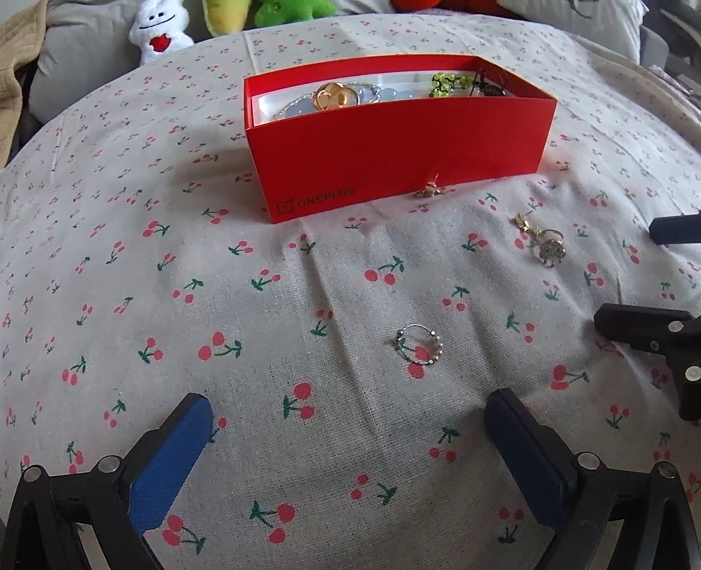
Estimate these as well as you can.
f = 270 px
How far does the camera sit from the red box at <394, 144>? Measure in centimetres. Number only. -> 14.9
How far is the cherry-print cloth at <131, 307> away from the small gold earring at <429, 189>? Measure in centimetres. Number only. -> 16.8
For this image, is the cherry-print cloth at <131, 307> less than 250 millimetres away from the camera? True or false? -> true
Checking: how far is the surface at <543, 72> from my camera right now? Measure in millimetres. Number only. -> 320
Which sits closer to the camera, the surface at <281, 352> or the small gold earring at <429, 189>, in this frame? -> surface at <281, 352>
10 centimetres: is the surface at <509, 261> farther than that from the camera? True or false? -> true
